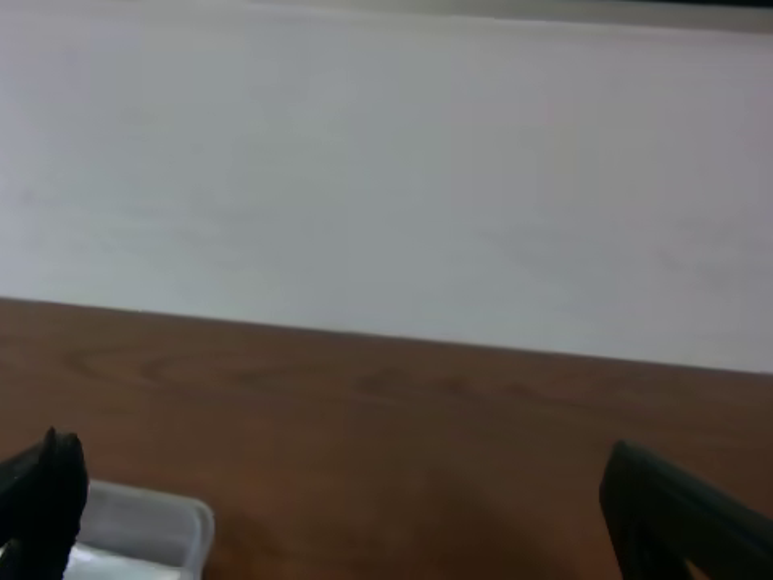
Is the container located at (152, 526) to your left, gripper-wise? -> yes
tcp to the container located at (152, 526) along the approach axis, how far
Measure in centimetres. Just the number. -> 15.8
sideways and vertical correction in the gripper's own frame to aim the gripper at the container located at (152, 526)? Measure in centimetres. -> 11.9 to the left; 19.5 down
